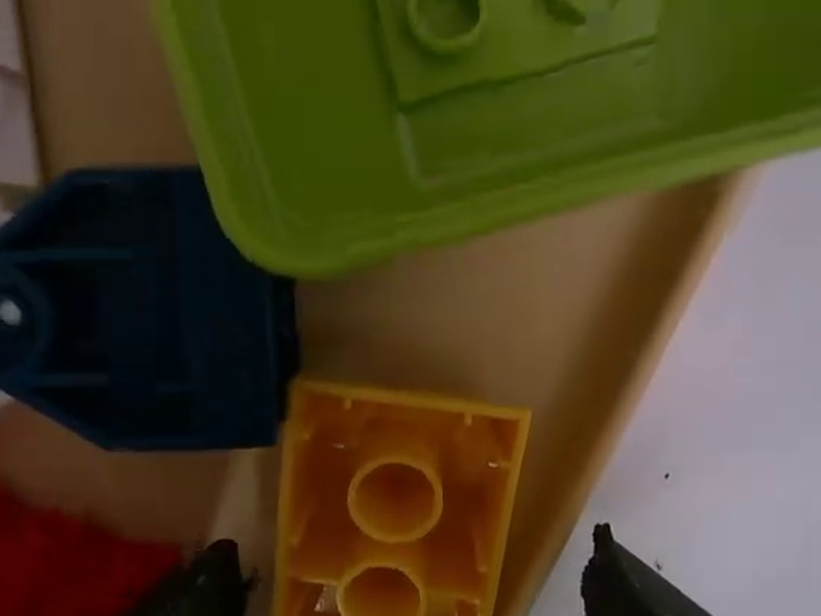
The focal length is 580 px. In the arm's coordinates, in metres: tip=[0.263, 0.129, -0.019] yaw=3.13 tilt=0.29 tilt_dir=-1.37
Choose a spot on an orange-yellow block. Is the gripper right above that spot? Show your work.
Orange-yellow block: at (398, 515)
Where the gripper would land: (410, 574)
Error right in the image ≈ -0.001 m
Error up in the image ≈ 0.016 m
Image right, in the arm's axes = (cos(yaw), sin(yaw)) = (cos(3.13), sin(3.13)) = (-1.000, 0.012)
Image up, in the arm's axes = (-sin(yaw), cos(yaw)) = (-0.012, -1.000)
Move = error right · image right + error up · image up = -0.001 · (-1.000, 0.012) + 0.016 · (-0.012, -1.000) = (0.001, -0.016) m
New position = tip + move = (0.263, 0.129) + (0.001, -0.016) = (0.264, 0.113) m
Distance to move = √(0.001² + (-0.016)²) = 0.016 m
Lined up (within 0.02 m)? 0.016 < 0.02, so yes
